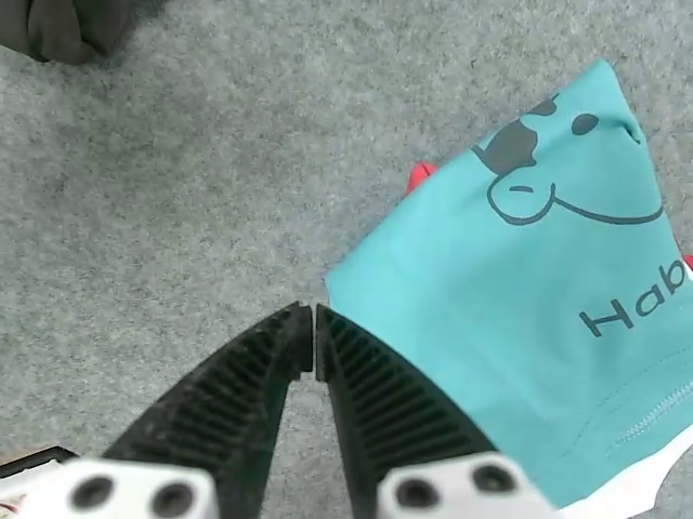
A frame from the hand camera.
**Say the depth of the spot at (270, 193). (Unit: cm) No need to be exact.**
24 cm

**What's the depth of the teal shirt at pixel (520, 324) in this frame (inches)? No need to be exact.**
8 in

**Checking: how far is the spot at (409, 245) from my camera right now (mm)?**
212 mm

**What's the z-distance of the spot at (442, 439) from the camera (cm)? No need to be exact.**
9 cm

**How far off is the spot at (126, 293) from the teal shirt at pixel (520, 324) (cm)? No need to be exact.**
19 cm

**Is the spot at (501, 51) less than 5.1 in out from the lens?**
nope

